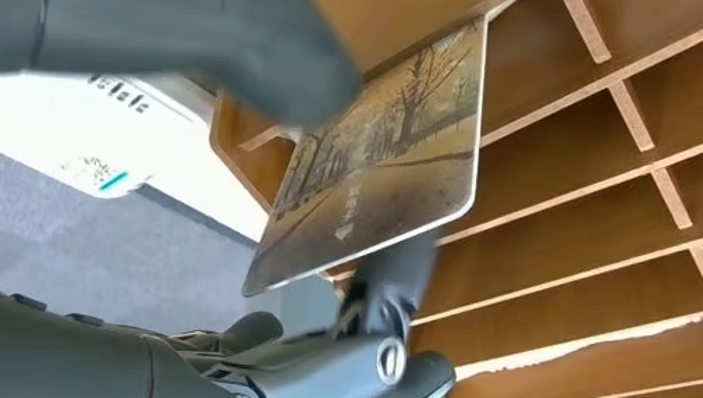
### What is the depth value of the room key card located at x=380, y=156?
[A] 58 mm [B] 122 mm [C] 255 mm [D] 533 mm
B

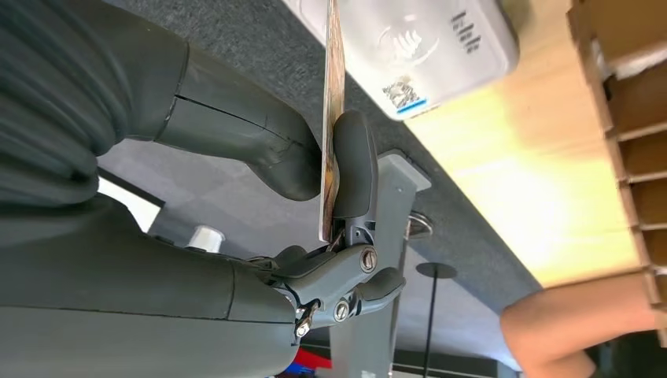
### What is the depth value of the spot at pixel x=606, y=27?
[A] 130 mm [B] 80 mm [C] 50 mm
A

